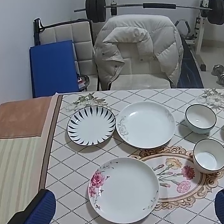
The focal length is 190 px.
The big white plate @ [145, 124] has a width of 21.0 centimeters.
From the puffy coat @ [142, 49] to the big white plate @ [145, 124] it is 68.6 centimeters.
Of the pair the big white plate @ [145, 124] and the puffy coat @ [142, 49], the one farther out is the puffy coat.
